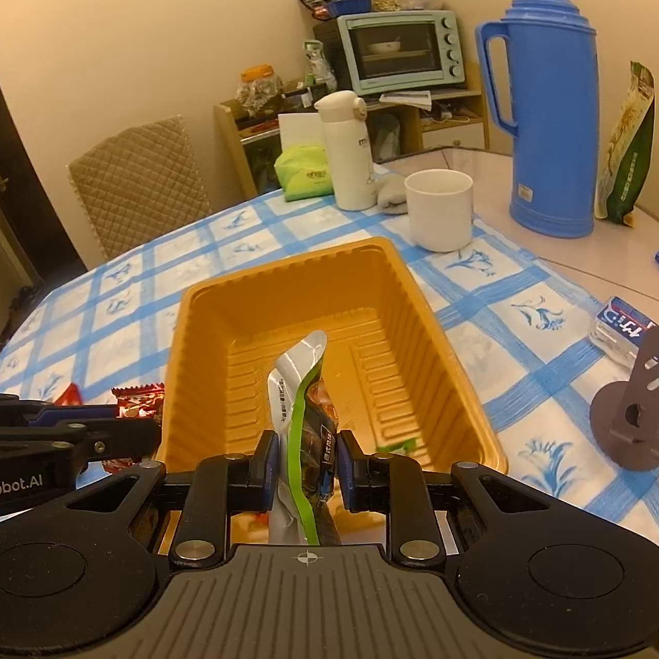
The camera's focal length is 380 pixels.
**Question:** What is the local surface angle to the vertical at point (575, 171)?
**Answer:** 5 degrees.

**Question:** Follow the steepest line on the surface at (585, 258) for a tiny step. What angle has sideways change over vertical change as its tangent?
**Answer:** 90 degrees.

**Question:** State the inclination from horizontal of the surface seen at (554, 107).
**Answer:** 89 degrees.

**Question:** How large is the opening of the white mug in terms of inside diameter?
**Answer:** 2.9 inches.

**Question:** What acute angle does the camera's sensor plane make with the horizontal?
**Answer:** 49 degrees.

